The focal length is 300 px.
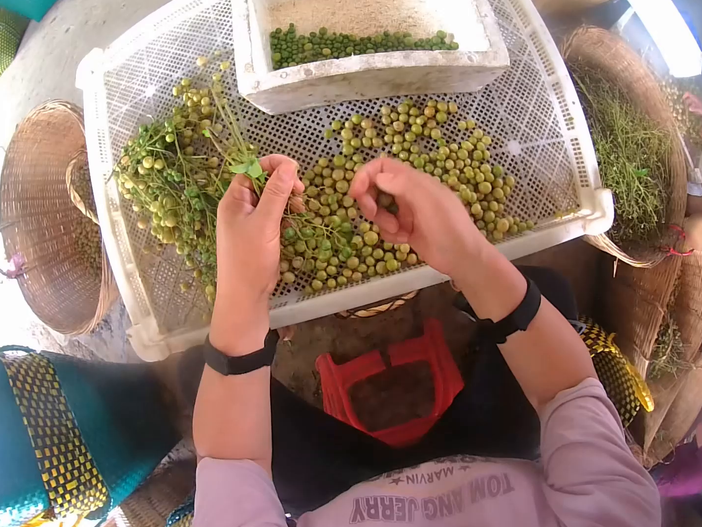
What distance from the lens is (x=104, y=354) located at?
986 millimetres

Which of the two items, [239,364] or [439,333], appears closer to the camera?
[239,364]

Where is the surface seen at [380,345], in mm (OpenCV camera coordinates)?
(91, 251, 903)

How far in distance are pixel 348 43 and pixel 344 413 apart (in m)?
0.743

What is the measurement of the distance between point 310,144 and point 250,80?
0.451 feet

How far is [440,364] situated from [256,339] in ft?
1.938

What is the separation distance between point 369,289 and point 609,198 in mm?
406

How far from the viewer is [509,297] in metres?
0.251

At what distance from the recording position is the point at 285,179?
0.237 metres

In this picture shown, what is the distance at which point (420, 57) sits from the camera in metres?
0.269

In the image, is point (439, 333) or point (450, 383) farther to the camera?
point (439, 333)

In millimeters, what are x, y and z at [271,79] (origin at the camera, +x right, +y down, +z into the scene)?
(-84, -202, 280)

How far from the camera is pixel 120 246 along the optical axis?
407 mm

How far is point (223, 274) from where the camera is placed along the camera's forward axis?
237 millimetres

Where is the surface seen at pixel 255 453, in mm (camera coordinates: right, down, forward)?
(-108, 221, 290)

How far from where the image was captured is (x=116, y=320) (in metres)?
0.972

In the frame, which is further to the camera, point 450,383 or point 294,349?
point 294,349

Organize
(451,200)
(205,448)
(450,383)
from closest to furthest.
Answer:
(451,200), (205,448), (450,383)

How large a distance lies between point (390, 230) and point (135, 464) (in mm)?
1100

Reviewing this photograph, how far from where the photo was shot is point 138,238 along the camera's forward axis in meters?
0.419

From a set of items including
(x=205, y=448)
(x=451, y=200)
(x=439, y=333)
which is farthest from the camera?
(x=439, y=333)

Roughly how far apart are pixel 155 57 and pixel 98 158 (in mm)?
209

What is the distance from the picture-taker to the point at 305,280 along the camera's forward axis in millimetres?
418
